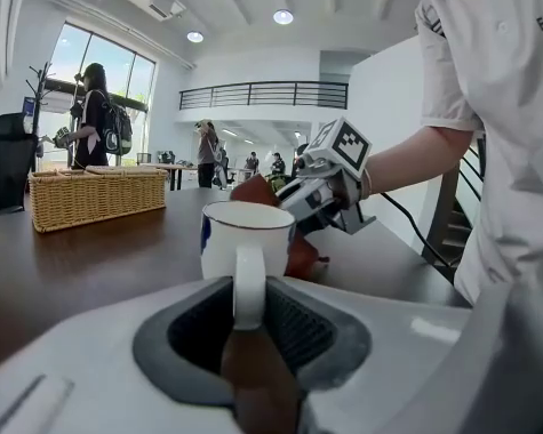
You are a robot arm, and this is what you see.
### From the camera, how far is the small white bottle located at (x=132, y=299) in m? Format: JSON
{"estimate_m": null}

### Which is closer to where the photo was taken from, the surface at (x=199, y=87) or the surface at (x=153, y=93)? Format: JSON
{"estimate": "surface at (x=153, y=93)"}

### Where in the image can you see a handle? Format: JSON
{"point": [247, 286]}

### How much is the distance from the surface at (x=340, y=53) to the surface at (x=208, y=152) in m? Format: JSON
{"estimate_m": 5.04}

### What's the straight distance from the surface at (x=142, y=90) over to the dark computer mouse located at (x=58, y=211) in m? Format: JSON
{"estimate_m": null}

